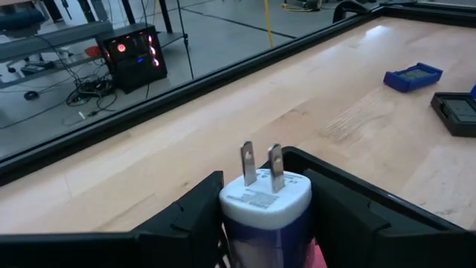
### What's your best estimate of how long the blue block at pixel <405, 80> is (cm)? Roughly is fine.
7 cm

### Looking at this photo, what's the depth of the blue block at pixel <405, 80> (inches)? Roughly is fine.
12 in

